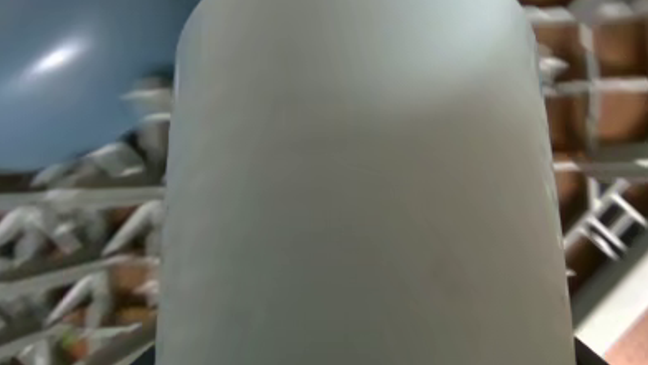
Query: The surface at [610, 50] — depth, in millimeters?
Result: 256mm
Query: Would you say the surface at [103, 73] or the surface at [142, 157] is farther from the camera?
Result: The surface at [142, 157]
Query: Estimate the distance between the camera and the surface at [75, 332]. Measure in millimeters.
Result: 316mm
